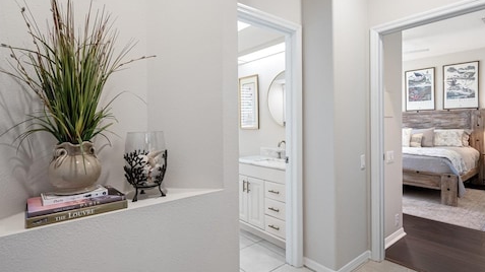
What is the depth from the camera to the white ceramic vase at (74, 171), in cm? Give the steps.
Edges: (48, 167), (101, 167)
Actual span parallel to the image plane ≈ 22.0 cm
Apparent span = 101 − 48 = 53 px
Focal length ≈ 260 px
Distance = focal length × actual span / apparent span = 260 × 22.0 / 53 = 107.9 cm
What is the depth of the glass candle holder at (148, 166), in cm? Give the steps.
Edges: (136, 131), (136, 201)
Actual span parallel to the image plane ≈ 33.9 cm
Apparent span = 201 − 131 = 70 px
Distance = focal length × actual span / apparent span = 260 × 33.9 / 70 = 125.9 cm
